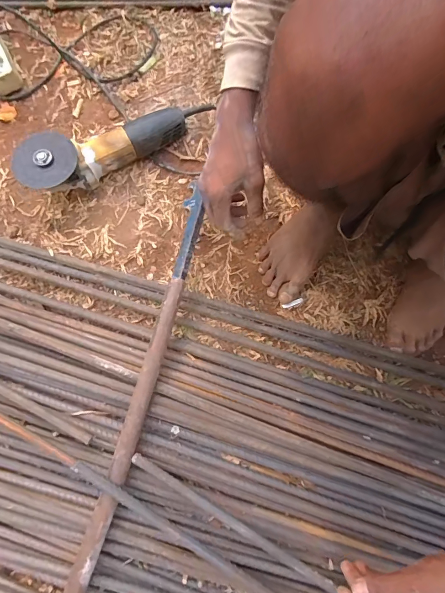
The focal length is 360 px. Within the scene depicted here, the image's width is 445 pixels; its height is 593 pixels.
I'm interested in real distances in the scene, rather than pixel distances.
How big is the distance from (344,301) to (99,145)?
1.603ft

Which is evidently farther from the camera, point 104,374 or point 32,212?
point 32,212

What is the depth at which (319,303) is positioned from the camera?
23.53 inches

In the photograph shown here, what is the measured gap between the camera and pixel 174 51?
0.73m

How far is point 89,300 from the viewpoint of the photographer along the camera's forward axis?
603mm

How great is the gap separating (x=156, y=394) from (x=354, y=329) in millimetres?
330

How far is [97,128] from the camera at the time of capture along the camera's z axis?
27.22 inches

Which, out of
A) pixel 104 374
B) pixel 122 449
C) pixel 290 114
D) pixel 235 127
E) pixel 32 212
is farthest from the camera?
pixel 32 212

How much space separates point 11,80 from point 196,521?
0.84 m

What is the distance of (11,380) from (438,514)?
64.8 centimetres

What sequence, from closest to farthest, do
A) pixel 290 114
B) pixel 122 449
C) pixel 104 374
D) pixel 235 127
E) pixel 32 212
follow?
1. pixel 290 114
2. pixel 235 127
3. pixel 122 449
4. pixel 104 374
5. pixel 32 212

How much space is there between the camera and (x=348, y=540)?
479 millimetres

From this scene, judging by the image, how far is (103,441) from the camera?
0.52 metres

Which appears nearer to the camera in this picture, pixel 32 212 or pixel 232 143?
pixel 232 143

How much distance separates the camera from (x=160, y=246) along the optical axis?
62.6 cm

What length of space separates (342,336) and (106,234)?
17.10 inches

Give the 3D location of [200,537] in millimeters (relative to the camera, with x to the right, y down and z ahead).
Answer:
(-29, 329, 486)

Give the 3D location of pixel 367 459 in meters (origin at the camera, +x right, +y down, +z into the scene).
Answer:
(0.202, 0.229, 0.495)

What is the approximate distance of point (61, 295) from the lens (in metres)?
0.61

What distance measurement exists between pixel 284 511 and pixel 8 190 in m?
0.70

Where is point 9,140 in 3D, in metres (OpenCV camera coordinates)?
(-0.408, -0.298, 0.695)

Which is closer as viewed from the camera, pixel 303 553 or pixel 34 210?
pixel 303 553

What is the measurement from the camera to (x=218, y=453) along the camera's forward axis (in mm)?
520
